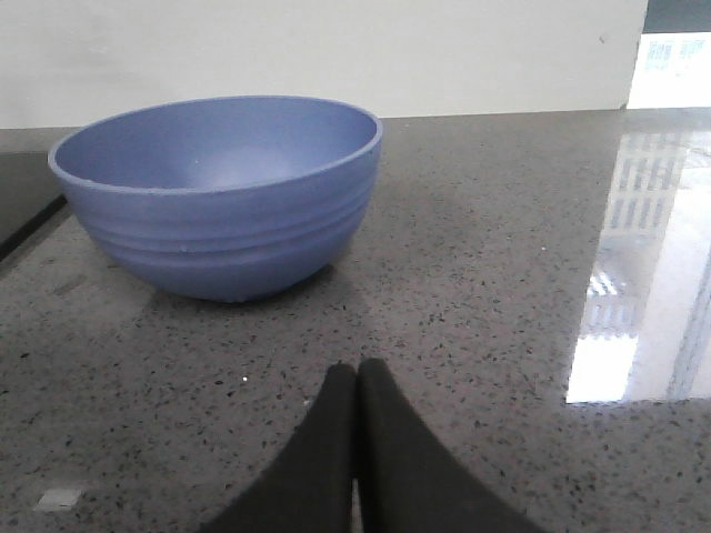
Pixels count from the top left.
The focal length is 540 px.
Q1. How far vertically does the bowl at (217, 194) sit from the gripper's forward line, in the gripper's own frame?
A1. up: 2.3 centimetres

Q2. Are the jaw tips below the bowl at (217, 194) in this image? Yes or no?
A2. yes

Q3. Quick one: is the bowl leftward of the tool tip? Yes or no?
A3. yes

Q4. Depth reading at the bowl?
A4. about 19.2 centimetres

